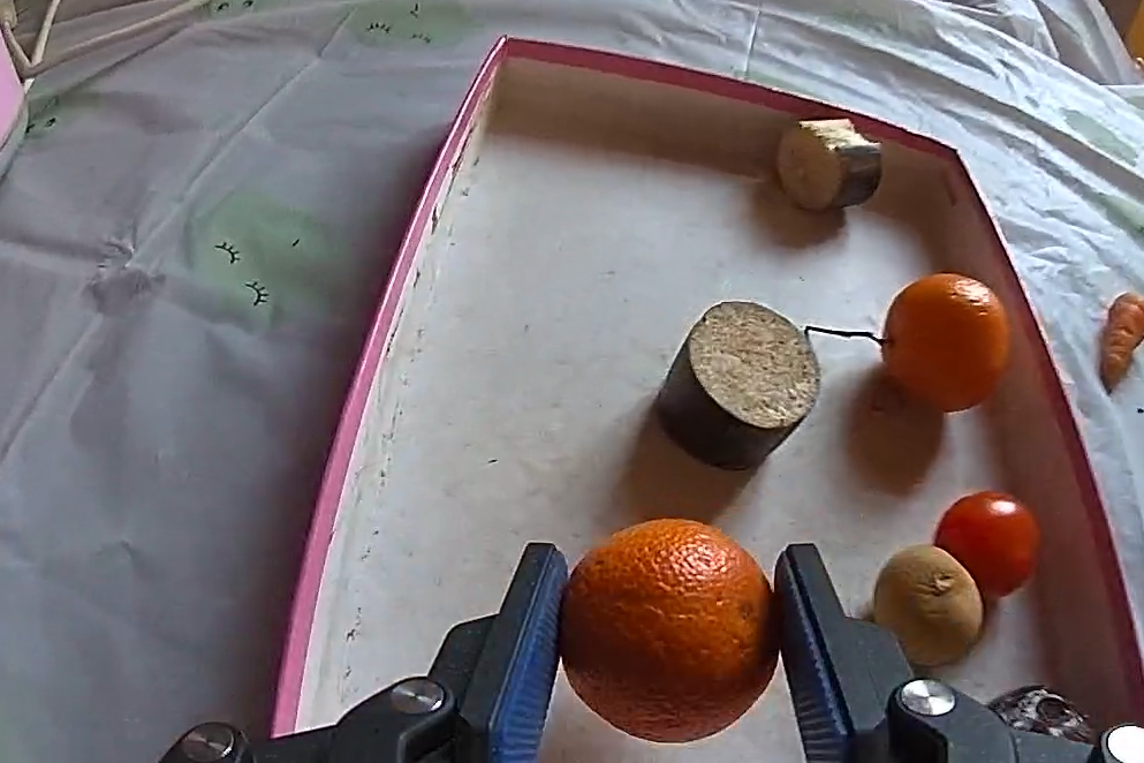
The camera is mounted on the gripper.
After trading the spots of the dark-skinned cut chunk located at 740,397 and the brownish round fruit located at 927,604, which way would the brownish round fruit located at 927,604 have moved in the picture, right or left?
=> left
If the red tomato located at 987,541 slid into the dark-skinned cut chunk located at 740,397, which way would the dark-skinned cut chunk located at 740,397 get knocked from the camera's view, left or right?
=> left
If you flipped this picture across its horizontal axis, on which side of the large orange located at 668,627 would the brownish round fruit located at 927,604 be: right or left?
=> right
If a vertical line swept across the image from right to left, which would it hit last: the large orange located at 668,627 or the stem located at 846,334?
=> the large orange
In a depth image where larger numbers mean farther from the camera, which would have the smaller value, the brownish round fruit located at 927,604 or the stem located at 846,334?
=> the brownish round fruit
